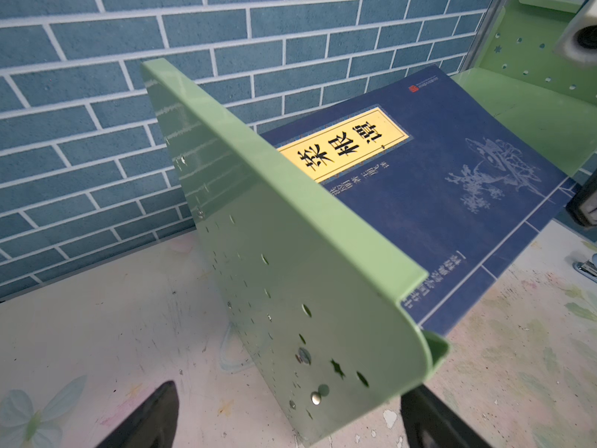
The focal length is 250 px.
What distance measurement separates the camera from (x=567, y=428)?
34.7cm

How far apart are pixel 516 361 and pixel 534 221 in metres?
0.388

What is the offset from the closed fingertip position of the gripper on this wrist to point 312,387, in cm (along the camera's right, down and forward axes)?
(1.3, 3.3, 5.4)

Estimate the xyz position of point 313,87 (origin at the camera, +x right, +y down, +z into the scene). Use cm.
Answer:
(2.9, -25.2, 52.8)

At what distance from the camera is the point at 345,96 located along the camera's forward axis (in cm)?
58.6

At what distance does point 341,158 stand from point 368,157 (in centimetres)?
1.8

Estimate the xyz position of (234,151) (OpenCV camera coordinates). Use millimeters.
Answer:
(-24, -24, 93)

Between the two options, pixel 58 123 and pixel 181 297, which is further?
pixel 181 297

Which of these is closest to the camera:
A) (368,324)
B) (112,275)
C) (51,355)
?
(368,324)

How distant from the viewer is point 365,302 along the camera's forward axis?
0.065 metres

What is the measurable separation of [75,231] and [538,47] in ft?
2.518

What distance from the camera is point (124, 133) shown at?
0.391 metres

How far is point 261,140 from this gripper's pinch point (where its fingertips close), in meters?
0.087

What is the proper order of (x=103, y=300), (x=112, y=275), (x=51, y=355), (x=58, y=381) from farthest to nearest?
1. (x=112, y=275)
2. (x=103, y=300)
3. (x=51, y=355)
4. (x=58, y=381)

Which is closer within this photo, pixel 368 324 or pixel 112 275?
pixel 368 324

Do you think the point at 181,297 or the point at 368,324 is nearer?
the point at 368,324

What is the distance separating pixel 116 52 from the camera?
338 millimetres

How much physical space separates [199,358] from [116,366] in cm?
12.3

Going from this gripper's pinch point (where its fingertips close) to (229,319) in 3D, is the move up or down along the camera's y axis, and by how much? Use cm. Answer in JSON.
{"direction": "down", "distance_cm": 9.4}

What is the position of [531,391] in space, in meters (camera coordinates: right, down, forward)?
(0.352, 0.235, 0.375)

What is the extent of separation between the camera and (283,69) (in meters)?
0.473

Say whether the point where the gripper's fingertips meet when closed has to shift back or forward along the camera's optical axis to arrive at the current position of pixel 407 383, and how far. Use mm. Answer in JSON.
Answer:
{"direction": "back", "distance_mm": 26}

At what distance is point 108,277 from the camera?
449mm

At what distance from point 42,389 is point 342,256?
50.7 cm

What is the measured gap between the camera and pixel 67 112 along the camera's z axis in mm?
340

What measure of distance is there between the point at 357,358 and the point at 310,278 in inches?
1.14

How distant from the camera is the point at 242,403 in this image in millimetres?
335
